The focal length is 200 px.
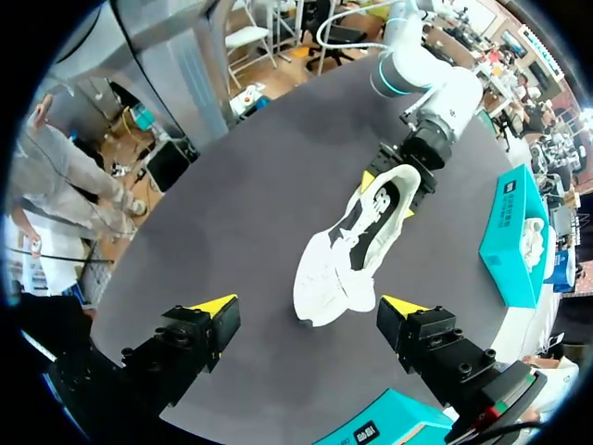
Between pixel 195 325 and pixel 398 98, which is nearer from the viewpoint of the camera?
pixel 195 325

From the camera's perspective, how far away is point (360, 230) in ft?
0.83

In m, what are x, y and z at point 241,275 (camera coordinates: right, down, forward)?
(-0.119, 0.084, 0.321)

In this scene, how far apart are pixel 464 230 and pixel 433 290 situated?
0.18 m

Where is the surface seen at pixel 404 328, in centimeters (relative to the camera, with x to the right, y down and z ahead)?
(4.5, 4.8, 7.7)

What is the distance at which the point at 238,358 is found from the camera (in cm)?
29.2

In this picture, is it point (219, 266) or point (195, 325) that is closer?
point (195, 325)

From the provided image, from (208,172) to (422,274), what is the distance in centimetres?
48.8

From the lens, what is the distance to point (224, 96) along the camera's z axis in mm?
572

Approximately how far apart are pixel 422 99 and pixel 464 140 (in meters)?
0.36

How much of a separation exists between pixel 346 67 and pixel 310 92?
0.636 ft

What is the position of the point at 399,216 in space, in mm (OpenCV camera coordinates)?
(138, -18, 276)

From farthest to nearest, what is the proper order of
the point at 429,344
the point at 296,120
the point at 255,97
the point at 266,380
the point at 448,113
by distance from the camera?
the point at 255,97
the point at 296,120
the point at 266,380
the point at 448,113
the point at 429,344

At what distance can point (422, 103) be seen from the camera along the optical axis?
26.2 cm

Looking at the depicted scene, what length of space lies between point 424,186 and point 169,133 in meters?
0.89

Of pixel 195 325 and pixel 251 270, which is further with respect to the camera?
pixel 251 270

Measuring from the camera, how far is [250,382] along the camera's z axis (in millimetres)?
283

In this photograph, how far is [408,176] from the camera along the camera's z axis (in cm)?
27.3

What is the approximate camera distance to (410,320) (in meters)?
0.07

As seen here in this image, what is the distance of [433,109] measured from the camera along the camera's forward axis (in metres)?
0.25

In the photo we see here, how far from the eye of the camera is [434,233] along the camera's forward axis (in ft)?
1.22

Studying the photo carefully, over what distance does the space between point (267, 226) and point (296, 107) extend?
286mm

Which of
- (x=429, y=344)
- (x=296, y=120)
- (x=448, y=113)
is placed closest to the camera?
(x=429, y=344)
